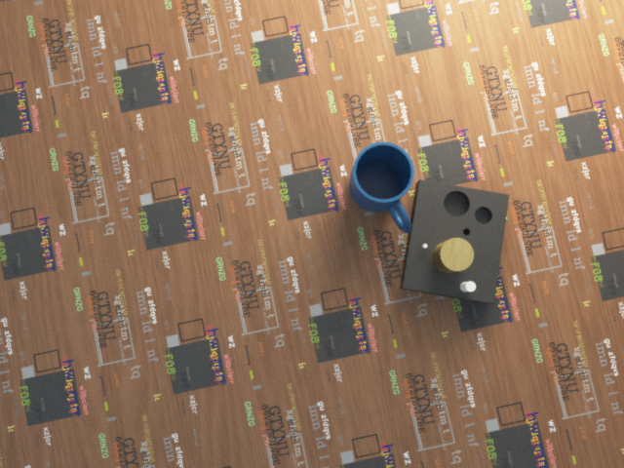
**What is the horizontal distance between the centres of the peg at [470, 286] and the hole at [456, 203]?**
11cm

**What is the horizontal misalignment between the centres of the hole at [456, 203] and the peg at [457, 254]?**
7cm

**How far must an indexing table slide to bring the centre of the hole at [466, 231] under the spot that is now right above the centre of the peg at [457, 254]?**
4cm

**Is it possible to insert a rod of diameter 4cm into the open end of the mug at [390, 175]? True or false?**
true

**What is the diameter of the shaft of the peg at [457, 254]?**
4cm

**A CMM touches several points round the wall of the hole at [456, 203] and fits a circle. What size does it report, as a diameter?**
3cm

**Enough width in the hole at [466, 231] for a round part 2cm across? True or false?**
false

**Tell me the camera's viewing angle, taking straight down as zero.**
6°

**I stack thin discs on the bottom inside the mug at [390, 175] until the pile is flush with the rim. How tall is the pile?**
8cm

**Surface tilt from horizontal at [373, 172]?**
0°

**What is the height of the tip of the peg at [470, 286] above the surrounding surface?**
3cm

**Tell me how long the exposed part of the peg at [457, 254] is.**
5cm

